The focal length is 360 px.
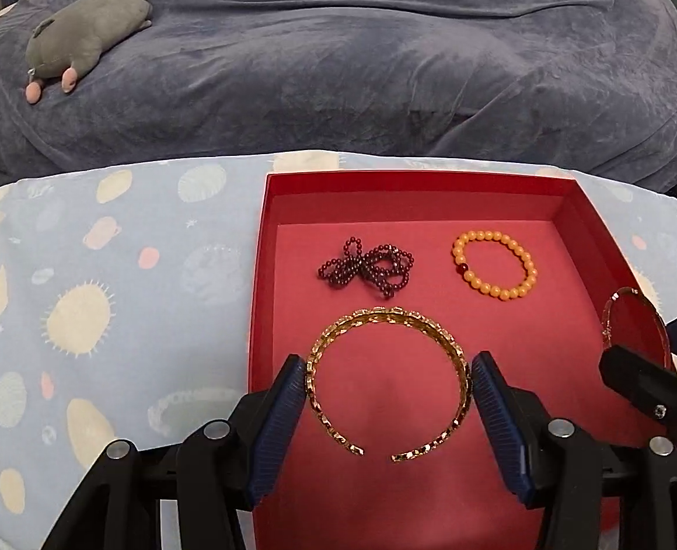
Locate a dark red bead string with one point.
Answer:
(366, 268)

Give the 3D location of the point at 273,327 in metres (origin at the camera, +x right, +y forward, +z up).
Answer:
(-0.040, 0.217, -0.032)

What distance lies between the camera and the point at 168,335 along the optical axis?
0.699 ft

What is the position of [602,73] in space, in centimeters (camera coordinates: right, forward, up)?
(67.5, 64.3, 53.7)

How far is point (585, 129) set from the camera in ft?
2.121

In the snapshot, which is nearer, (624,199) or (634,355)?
(634,355)

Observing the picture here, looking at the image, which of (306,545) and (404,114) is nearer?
(306,545)

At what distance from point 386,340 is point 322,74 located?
0.581 meters

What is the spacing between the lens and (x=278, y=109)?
642 millimetres

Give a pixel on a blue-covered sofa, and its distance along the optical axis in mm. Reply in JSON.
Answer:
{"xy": [386, 32], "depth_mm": 649}

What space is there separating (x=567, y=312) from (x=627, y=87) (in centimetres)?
89.5

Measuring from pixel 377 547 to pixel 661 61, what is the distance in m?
1.371

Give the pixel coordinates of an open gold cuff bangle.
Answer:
(386, 330)

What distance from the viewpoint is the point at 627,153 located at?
0.673 m

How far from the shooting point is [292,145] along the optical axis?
702 millimetres

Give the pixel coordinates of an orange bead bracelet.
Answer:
(494, 265)

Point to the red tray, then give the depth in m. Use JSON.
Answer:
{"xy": [415, 190], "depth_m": 0.246}

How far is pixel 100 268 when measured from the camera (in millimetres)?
243

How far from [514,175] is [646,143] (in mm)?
840

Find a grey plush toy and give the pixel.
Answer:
(89, 35)

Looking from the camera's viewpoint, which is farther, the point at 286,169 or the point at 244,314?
the point at 286,169

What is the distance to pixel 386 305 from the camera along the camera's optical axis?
0.227m

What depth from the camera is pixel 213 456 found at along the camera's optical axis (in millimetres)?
68
